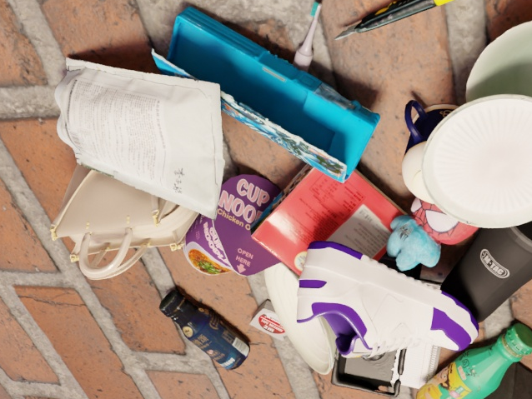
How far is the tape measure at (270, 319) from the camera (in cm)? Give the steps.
Edges: (252, 316), (286, 335)
Actual size ~ 5.8 cm
Size in pixels = sqrt((286 - 252)**2 + (335 - 316)**2) = 39 px
Focal length ~ 770 px
Distance from the camera = focal length * actual size / size in pixels = 770 * 5.8 / 39 = 114.5 cm
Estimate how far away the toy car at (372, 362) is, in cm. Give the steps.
Edges: (391, 257), (363, 390)
Actual size ~ 18.1 cm
Size in pixels = sqrt((391 - 363)**2 + (390 - 257)**2) = 136 px
Distance from the camera = focal length * actual size / size in pixels = 770 * 18.1 / 136 = 102.5 cm
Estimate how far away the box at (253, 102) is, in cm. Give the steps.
Edges: (172, 35), (364, 152)
Actual size ~ 24.4 cm
Size in pixels = sqrt((364 - 172)**2 + (152 - 35)**2) = 225 px
Distance from the camera = focal length * actual size / size in pixels = 770 * 24.4 / 225 = 83.5 cm
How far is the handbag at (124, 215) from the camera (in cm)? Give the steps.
Edges: (64, 197), (181, 246)
Actual size ~ 15.6 cm
Size in pixels = sqrt((181 - 64)**2 + (246 - 197)**2) = 127 px
Distance from the camera = focal length * actual size / size in pixels = 770 * 15.6 / 127 = 94.6 cm
